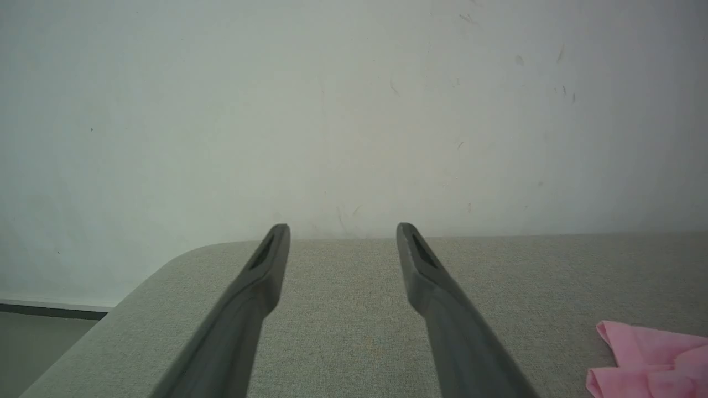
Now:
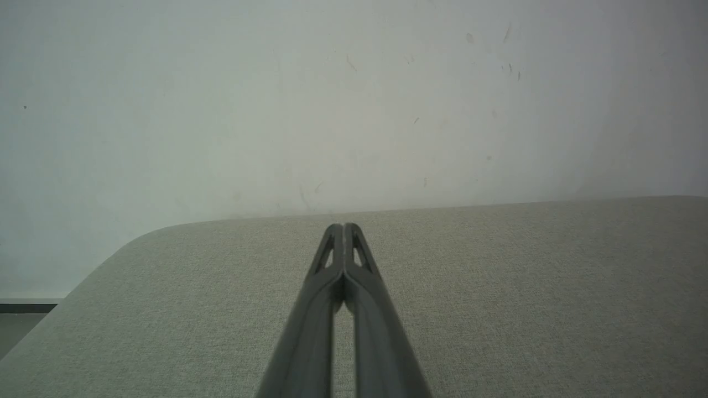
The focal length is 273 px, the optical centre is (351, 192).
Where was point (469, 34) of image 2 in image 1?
[517, 56]
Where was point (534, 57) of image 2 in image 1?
[589, 78]
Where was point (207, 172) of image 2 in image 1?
[249, 193]
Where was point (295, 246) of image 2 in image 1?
[334, 272]
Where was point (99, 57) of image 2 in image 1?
[159, 85]
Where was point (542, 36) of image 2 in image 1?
[599, 56]
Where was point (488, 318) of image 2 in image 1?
[555, 369]
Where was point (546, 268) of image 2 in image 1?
[618, 312]
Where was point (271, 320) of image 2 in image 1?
[310, 353]
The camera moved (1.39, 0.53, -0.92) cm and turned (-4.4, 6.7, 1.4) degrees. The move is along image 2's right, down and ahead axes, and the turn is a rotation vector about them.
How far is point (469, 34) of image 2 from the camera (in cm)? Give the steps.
Match in image 1: (517, 56)
Lens distortion: small
Corrected for the turn = (517, 56) rotated by (4.4, -6.7, -1.4) degrees = (478, 35)
Parallax in x = 478 - 469 = 9 px, too small to triangulate
Estimated depth ~ 44.2 cm
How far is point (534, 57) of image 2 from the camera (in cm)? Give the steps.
Match in image 1: (589, 78)
Lens distortion: too large to triangulate
Estimated depth ~ 45.7 cm
